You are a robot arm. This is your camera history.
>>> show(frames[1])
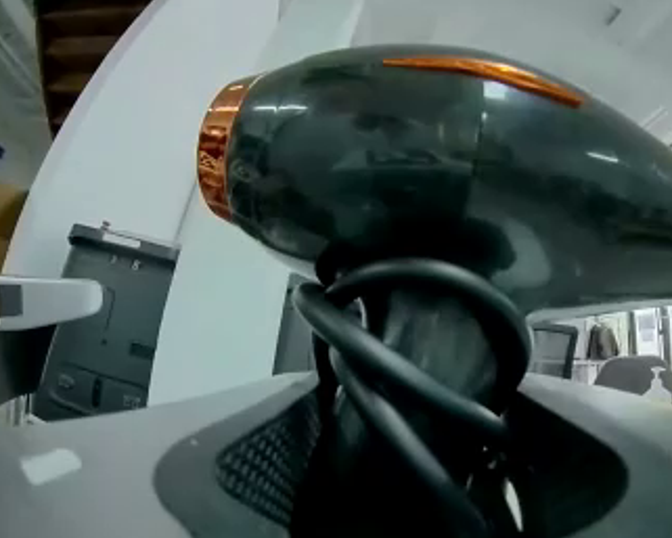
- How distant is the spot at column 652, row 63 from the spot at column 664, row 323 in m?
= 5.07
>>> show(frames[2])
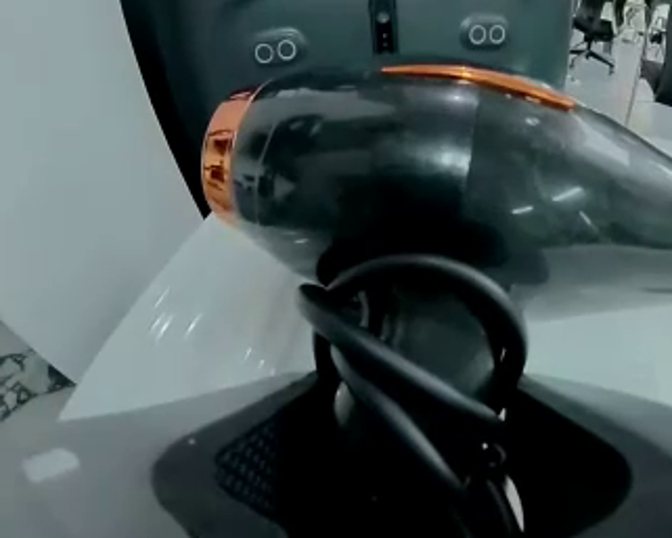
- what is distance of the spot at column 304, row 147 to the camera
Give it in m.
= 0.09
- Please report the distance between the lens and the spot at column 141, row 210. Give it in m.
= 0.35
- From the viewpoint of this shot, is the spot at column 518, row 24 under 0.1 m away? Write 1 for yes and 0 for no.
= 0
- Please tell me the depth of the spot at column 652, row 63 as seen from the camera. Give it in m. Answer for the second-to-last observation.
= 0.98
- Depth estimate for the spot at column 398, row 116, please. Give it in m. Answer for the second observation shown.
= 0.07
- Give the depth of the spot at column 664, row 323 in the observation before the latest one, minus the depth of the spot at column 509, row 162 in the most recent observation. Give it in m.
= 3.53
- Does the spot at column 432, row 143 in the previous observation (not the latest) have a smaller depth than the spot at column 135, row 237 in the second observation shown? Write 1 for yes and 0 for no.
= 1
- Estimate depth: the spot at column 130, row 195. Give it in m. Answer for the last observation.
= 0.33
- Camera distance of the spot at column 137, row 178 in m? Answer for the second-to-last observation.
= 1.56
